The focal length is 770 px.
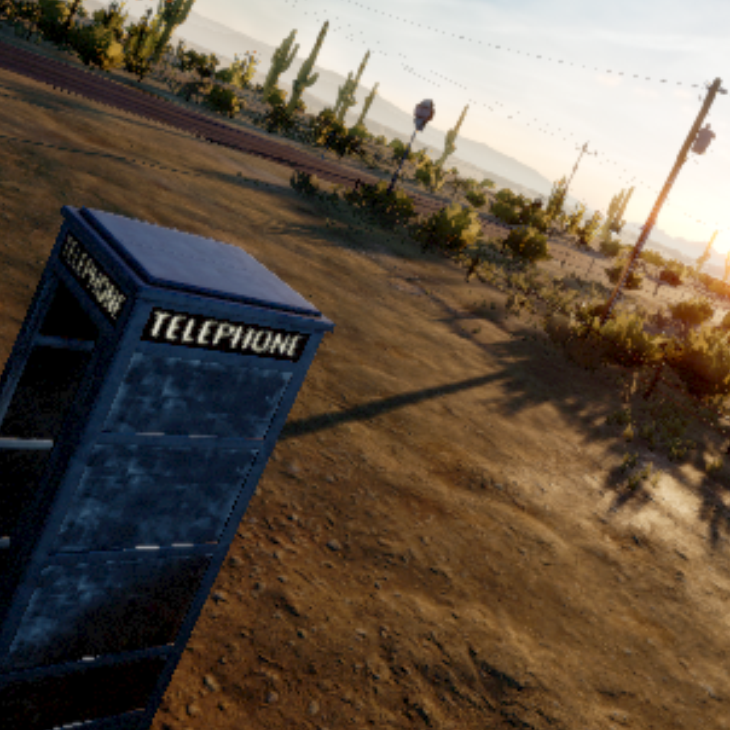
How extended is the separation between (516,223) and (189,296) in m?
54.1

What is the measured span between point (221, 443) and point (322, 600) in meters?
3.16

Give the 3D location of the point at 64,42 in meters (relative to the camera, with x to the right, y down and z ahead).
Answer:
(-13.70, -15.08, 36.73)

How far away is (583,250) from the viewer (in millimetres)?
65186

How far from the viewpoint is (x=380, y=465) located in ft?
31.0

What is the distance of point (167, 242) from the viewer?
401cm

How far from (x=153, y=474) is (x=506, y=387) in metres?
11.5

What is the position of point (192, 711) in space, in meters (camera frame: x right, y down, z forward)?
(-0.98, 2.06, 5.25)

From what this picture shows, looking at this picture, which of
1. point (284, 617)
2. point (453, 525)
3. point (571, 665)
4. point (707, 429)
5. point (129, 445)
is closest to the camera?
point (129, 445)

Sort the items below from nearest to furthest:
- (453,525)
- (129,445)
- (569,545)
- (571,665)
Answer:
(129,445) → (571,665) → (453,525) → (569,545)

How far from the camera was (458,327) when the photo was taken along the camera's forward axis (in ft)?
58.5

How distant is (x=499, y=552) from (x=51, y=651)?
18.1ft

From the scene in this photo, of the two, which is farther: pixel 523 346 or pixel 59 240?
pixel 523 346

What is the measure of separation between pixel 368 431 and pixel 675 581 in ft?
14.2

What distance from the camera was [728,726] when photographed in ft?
23.8

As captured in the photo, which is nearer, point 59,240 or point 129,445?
point 129,445

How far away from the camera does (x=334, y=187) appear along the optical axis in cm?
3045

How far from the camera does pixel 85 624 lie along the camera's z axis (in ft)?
13.4

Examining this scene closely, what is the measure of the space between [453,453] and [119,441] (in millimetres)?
7495

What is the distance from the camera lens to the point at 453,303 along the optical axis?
2006 cm

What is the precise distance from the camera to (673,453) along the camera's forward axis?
1459 cm

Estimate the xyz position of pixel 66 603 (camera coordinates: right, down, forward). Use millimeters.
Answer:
(-1301, 1041, 3943)

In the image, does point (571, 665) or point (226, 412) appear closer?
point (226, 412)
